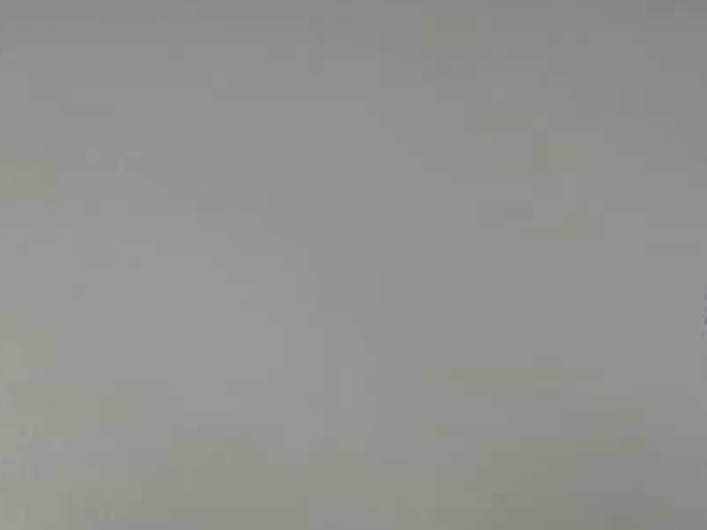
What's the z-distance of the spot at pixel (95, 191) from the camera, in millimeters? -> About 340 millimeters
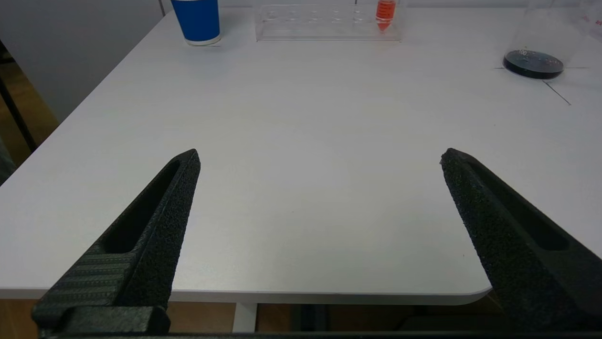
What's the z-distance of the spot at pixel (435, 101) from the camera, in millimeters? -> About 384 millimeters
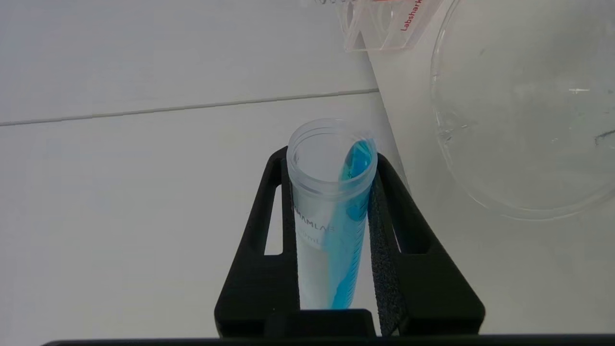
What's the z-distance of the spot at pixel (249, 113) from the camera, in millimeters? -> About 387 millimeters
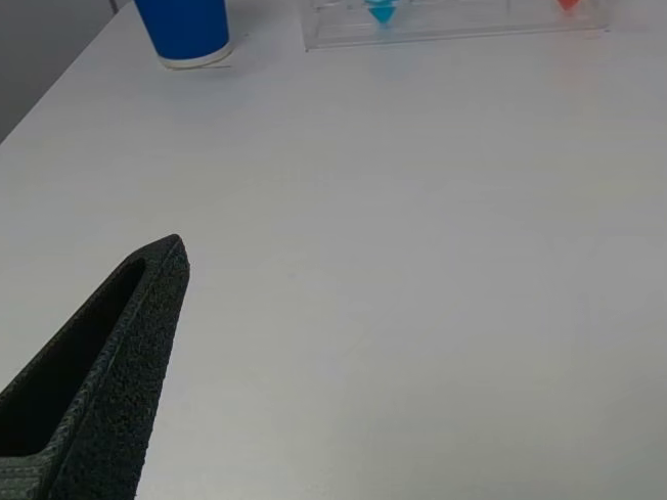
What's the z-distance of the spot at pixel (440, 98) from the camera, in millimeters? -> About 454 millimeters
